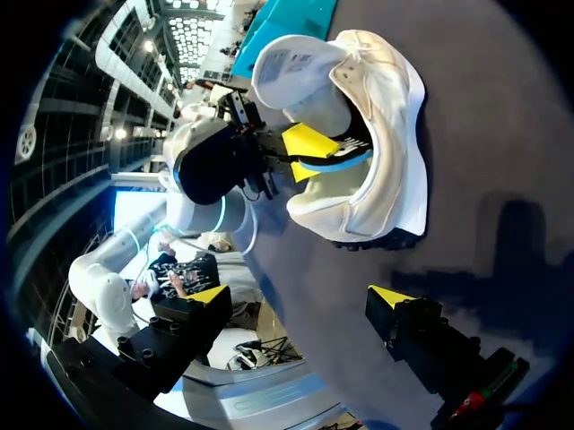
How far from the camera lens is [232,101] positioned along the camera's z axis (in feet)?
0.481

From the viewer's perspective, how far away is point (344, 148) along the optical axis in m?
0.133

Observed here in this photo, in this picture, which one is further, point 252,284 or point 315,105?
point 252,284

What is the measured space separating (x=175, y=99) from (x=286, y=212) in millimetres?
7237

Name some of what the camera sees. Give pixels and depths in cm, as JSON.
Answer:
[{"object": "shoe", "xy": [377, 178], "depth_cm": 11.8}]

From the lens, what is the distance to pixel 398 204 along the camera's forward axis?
0.453 feet

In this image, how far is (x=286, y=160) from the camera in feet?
0.509

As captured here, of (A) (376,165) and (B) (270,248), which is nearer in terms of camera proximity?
(A) (376,165)

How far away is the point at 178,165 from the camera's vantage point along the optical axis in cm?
14.9

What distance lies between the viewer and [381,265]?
19.6cm

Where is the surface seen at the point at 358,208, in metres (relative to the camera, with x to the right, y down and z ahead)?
(0.039, -0.008, 0.123)

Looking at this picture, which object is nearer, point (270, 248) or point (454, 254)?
point (454, 254)

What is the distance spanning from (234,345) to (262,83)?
10.225 feet

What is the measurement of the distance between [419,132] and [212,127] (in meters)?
0.255

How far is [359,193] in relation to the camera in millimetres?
120

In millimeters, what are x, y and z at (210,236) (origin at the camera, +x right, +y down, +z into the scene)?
(-2314, 434, 4489)

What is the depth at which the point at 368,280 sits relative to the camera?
211 mm

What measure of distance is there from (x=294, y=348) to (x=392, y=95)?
224.5 cm
